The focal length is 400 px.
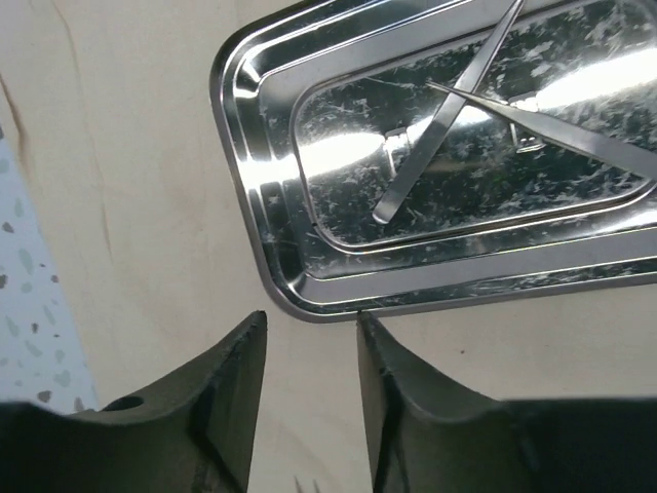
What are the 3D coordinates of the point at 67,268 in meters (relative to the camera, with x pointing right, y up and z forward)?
(-0.203, -0.014, 0.300)

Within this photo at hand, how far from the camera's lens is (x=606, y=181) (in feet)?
0.591

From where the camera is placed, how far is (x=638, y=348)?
0.637 feet

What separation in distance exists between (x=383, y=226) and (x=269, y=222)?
6.8 cm

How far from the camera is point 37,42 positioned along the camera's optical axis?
10.15 inches

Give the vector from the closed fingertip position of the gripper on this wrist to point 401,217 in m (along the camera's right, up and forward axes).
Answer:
(0.044, 0.042, 0.065)

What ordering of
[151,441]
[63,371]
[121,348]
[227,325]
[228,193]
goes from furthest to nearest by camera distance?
1. [63,371]
2. [121,348]
3. [227,325]
4. [228,193]
5. [151,441]

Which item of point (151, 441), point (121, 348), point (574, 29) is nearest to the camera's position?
point (151, 441)

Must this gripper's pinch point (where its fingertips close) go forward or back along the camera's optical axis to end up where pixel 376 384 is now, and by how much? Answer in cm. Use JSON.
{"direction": "back", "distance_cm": 5.8}

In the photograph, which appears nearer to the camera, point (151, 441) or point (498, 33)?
point (151, 441)

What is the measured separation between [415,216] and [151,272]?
0.606 feet

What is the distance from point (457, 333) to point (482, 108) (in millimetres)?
118

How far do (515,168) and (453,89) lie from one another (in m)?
0.048

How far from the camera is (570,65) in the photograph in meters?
0.174

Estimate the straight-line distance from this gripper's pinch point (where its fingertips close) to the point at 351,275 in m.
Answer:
0.084

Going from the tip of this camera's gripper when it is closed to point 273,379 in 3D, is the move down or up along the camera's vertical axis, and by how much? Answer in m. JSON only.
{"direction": "down", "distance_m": 0.063}

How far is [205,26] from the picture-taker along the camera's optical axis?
22.0cm

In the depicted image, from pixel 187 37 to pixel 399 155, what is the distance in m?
0.139

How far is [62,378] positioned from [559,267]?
1.264 ft

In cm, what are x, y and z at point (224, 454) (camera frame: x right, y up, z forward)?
(-2.3, -4.2, 8.2)

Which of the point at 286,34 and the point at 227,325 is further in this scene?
the point at 227,325

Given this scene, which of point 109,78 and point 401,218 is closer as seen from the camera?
point 401,218

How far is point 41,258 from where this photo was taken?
30.9 cm

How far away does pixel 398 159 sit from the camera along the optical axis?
0.675 feet

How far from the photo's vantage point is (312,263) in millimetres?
235

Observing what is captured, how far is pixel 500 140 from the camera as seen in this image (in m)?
0.189

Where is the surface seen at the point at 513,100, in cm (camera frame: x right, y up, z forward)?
(8.3, 6.9, 18.3)
